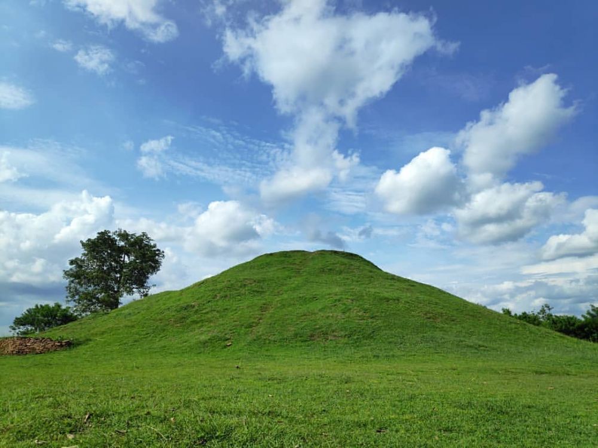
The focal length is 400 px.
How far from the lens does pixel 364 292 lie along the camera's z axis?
36.3 m

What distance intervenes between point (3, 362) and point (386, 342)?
23.0 meters

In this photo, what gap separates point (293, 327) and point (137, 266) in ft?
120

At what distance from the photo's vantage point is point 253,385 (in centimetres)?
1284

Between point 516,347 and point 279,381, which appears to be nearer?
point 279,381

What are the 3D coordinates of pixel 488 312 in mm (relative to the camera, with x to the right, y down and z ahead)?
(17887, 8392, 37875)

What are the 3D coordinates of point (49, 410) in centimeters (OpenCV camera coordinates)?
(-492, 369, 792)

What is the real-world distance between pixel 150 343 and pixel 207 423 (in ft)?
75.4

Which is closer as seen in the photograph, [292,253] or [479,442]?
[479,442]

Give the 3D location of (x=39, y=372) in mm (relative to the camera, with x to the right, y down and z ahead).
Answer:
(-11421, 6547, 17656)

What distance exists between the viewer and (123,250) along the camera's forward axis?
57812 millimetres

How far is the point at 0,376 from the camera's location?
1650cm

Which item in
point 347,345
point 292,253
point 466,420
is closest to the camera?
point 466,420

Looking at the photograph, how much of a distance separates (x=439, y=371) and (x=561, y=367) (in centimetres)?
849

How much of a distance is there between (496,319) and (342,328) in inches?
613

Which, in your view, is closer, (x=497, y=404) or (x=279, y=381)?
(x=497, y=404)

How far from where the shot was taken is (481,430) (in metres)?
8.54

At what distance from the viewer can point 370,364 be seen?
69.6ft

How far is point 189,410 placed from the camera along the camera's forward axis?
847 centimetres

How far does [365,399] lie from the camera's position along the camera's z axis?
1062 cm

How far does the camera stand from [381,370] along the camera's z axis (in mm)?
18125

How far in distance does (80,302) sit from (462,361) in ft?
167

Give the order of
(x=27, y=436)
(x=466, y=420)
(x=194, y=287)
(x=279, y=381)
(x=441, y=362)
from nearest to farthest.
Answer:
(x=27, y=436), (x=466, y=420), (x=279, y=381), (x=441, y=362), (x=194, y=287)
